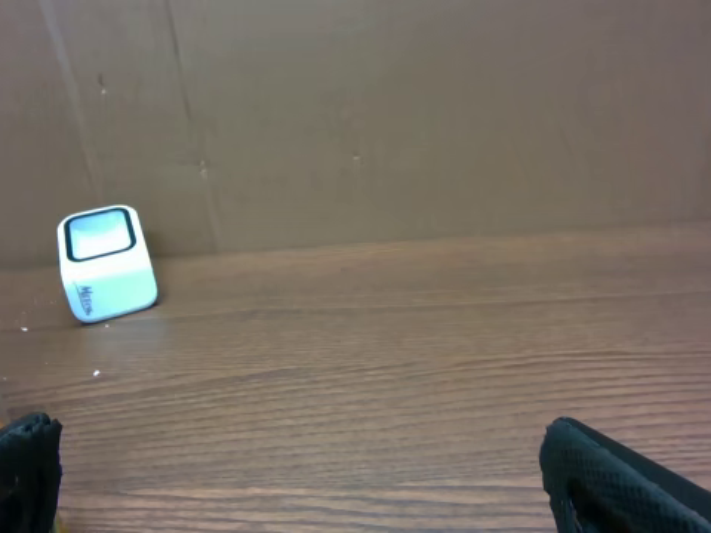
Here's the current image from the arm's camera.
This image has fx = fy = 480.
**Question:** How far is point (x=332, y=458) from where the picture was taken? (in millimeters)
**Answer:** About 318 millimeters

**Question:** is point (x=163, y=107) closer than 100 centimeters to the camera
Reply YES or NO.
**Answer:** YES

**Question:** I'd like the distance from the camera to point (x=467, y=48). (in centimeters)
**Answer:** About 53 centimeters

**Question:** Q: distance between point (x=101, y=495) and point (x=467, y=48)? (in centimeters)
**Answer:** About 53 centimeters

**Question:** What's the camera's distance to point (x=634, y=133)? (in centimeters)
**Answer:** About 58 centimeters

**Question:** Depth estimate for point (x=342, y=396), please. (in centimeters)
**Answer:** About 37 centimeters

